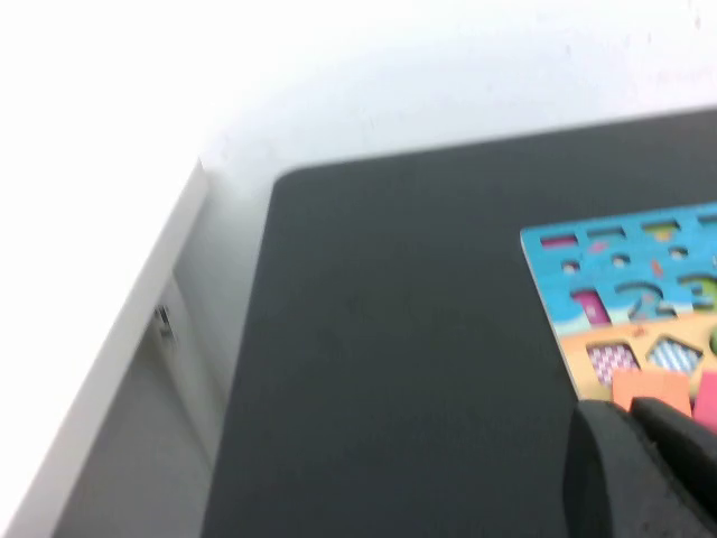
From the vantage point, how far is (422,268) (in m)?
0.497

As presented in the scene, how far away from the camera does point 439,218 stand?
0.554 metres

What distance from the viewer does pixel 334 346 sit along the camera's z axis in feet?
1.437

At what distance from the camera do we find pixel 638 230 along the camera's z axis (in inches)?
19.58

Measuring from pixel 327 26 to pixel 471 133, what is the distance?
170mm

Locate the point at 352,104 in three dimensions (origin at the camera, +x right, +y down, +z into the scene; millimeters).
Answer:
(-8, -162, 645)

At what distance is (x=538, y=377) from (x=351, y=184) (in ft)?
0.964

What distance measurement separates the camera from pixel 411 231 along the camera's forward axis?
1.777ft

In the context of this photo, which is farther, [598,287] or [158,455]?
[158,455]

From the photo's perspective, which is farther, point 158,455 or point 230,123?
point 158,455

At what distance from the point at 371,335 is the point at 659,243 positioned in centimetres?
21.4

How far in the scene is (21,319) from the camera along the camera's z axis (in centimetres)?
47.8

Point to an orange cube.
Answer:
[650, 390]

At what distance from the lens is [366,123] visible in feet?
2.152

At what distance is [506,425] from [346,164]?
0.363m

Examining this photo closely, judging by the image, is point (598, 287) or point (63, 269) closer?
point (598, 287)

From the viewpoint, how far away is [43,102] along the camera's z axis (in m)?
0.642

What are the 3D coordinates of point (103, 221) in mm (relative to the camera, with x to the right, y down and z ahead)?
(-220, -46, 588)
